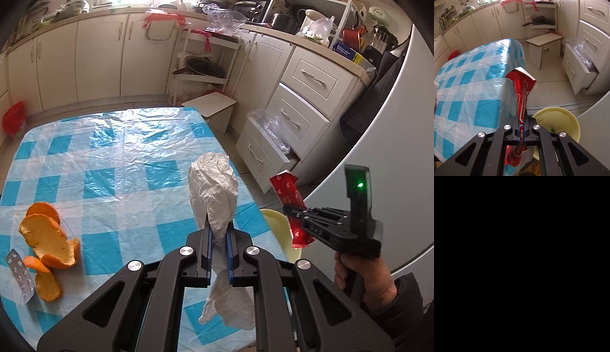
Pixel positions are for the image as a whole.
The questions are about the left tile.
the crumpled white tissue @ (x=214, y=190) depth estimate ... 4.3 inches
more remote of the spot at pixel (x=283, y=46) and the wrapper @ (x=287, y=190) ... the spot at pixel (x=283, y=46)
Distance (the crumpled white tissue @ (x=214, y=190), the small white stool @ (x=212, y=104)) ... 33.8 inches
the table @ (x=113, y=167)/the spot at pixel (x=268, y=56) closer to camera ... the table @ (x=113, y=167)
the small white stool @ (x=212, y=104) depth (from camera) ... 34.0 inches
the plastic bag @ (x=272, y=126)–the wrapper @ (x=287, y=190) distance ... 20.7 inches
